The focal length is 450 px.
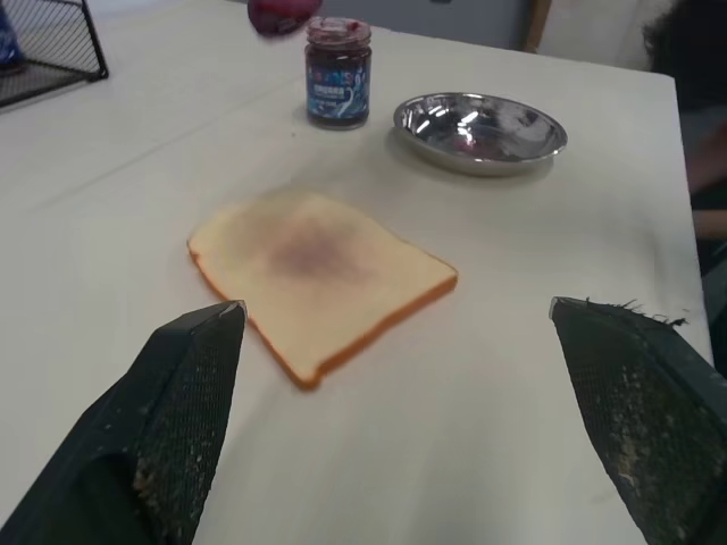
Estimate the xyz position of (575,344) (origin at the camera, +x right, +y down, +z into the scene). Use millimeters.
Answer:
(43, 14, 93)

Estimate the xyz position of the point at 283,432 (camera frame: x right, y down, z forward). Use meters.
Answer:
(-0.032, 0.062, 0.179)

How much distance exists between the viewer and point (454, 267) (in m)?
0.263

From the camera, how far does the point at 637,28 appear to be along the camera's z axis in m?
0.897

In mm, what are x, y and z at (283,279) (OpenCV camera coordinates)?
(-41, 2, 229)

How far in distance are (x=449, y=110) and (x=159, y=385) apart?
15.45 inches

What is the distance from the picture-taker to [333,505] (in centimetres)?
15.8

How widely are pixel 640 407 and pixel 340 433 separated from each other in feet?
0.422

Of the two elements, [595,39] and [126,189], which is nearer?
[126,189]

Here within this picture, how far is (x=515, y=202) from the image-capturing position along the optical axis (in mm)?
321

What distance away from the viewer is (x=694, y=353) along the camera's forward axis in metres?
0.067

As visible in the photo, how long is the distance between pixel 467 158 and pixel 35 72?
1.572 ft

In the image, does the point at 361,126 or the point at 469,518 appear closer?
the point at 469,518

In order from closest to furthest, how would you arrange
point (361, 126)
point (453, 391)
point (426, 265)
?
point (453, 391)
point (426, 265)
point (361, 126)

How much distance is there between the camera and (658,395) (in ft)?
0.219

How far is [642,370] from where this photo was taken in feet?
0.233

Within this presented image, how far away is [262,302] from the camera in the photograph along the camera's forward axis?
217mm

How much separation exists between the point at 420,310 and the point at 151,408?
18.5 cm

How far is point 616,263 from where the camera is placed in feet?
0.897

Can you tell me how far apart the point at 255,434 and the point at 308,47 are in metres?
0.314

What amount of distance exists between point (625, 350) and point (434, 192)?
0.261 meters

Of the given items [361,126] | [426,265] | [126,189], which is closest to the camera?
[426,265]

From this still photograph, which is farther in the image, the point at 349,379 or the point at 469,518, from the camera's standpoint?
the point at 349,379
